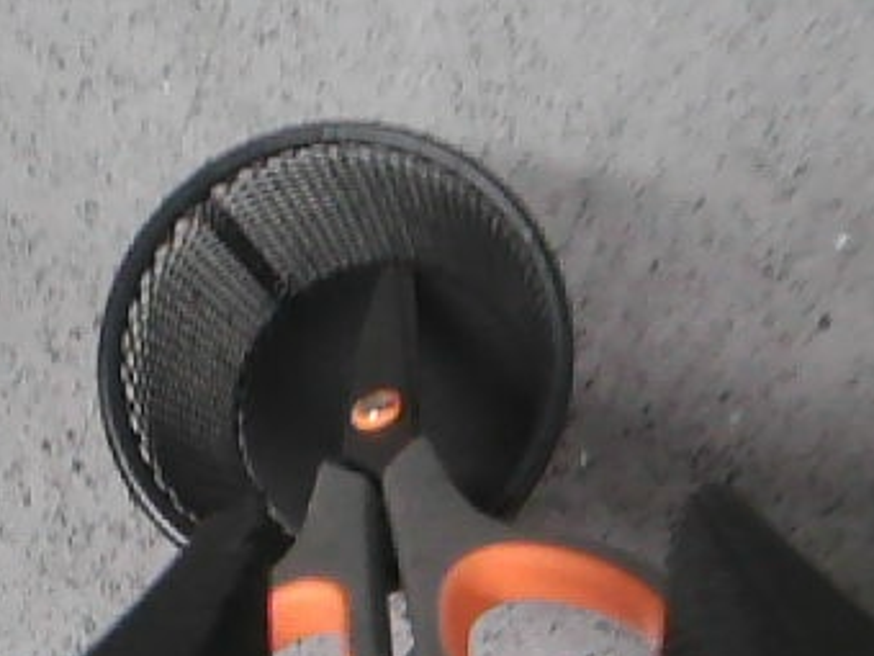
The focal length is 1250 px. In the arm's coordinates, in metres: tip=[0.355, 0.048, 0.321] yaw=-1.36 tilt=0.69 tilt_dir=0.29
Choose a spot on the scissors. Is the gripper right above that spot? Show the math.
Scissors: pixel (386, 492)
Spot straight below the gripper: (536, 645)
Error right in the image ≈ -0.018 m
Error up in the image ≈ 0.019 m
Image right, in the arm's axes = (cos(yaw), sin(yaw)) = (cos(-1.36), sin(-1.36)) = (0.209, -0.978)
Image up, in the arm's axes = (-sin(yaw), cos(yaw)) = (0.978, 0.209)
Move = error right × image right + error up × image up = -0.018 × (0.209, -0.978) + 0.019 × (0.978, 0.209) = (0.015, 0.022) m
New position = tip + move = (0.355, 0.048) + (0.015, 0.022) = (0.370, 0.070) m
Length of the move = √(0.015² + 0.022²) = 0.027 m
Lined up (within 0.02 m)? 0.027 ≥ 0.02, so no
